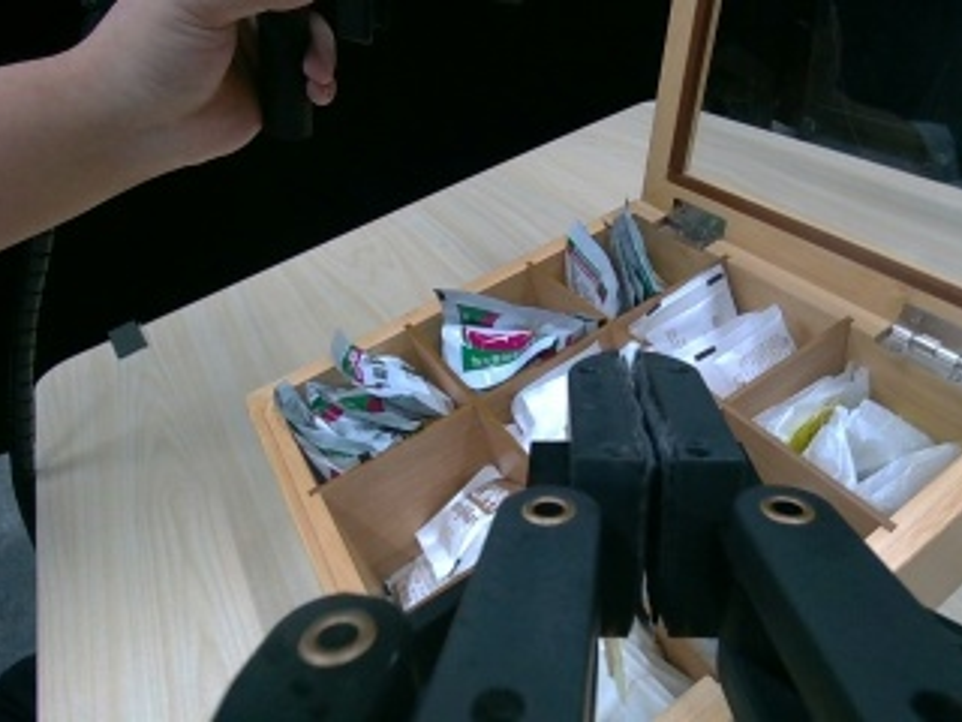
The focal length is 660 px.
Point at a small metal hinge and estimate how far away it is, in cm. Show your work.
Pixel: (924, 338)
Endpoints: (929, 366), (949, 323)
Size in pixels = sqrt((949 - 929)**2 + (366 - 323)**2) = 47 px
Actual size ~ 1.8 cm
Distance from the camera = focal length * actual size / size in pixels = 660 * 1.8 / 47 = 25.3 cm
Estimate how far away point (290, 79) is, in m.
0.309
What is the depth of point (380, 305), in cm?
46.8
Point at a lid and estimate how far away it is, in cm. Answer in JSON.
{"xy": [870, 221], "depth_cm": 27.2}
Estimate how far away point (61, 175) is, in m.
0.278
